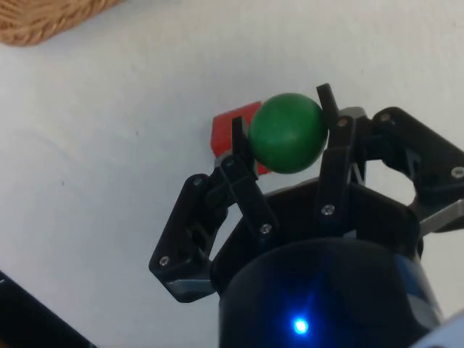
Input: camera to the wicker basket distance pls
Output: 32.2cm
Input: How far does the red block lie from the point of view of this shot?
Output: 40.5cm
